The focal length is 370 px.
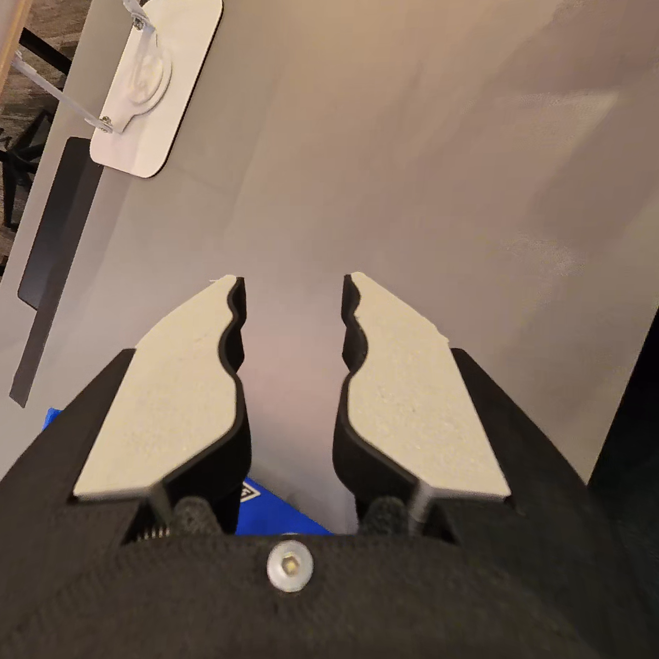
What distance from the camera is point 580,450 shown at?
0.759ft

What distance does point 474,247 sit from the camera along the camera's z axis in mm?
263

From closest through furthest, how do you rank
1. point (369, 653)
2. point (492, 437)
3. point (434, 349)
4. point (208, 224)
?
point (369, 653)
point (492, 437)
point (434, 349)
point (208, 224)

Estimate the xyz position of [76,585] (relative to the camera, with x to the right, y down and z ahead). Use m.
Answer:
(-0.033, 0.032, 0.046)

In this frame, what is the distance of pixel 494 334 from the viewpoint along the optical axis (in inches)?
9.99

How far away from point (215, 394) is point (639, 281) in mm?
250

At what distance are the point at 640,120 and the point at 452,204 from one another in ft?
0.355

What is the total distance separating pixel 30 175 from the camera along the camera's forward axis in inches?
66.76

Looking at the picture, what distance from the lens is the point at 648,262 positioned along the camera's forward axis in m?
0.226

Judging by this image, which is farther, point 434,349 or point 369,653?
point 434,349

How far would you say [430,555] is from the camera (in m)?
0.054

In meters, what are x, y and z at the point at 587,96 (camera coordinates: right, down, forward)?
(0.160, -0.148, 0.243)

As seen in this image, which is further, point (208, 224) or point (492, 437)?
point (208, 224)

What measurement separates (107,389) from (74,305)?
47.4 centimetres

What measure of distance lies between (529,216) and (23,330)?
2.075 ft

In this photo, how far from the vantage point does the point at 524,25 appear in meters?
0.261

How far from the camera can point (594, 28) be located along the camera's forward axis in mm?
244
